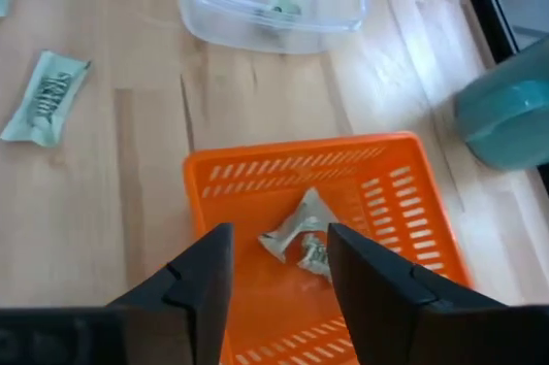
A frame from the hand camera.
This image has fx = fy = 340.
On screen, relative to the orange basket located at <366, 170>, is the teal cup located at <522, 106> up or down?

Up

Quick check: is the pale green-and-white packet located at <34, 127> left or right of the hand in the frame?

Left

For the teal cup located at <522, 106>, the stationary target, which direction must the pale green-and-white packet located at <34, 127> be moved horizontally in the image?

Right

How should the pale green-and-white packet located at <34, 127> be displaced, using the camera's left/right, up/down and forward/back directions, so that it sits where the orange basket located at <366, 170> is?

201 millimetres right, then 22 millimetres down, then 56 millimetres forward

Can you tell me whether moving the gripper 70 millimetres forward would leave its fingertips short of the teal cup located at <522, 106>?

Yep

